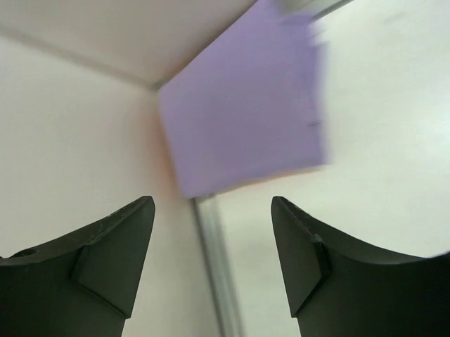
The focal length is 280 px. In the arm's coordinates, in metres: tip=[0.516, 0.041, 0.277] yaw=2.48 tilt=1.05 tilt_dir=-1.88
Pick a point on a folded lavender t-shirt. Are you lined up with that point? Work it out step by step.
Folded lavender t-shirt: pixel (242, 98)
Spot straight below the gripper: (316, 194)
Error right in the image ~ -0.090 m
Error up in the image ~ 0.138 m
Image right, in the arm's axes = (cos(yaw), sin(yaw)) = (cos(2.48), sin(2.48)) = (-0.789, 0.614)
Image up, in the arm's axes = (-sin(yaw), cos(yaw)) = (-0.614, -0.789)
Move = error right * image right + error up * image up = -0.090 * (-0.789, 0.614) + 0.138 * (-0.614, -0.789) = (-0.014, -0.164) m
Target = tip + move = (0.516, 0.041) + (-0.014, -0.164) = (0.502, -0.123) m
Length of the move = sqrt((-0.014)**2 + (-0.164)**2) = 0.165 m
Lined up (within 0.02 m)? 0.165 >= 0.02, so no
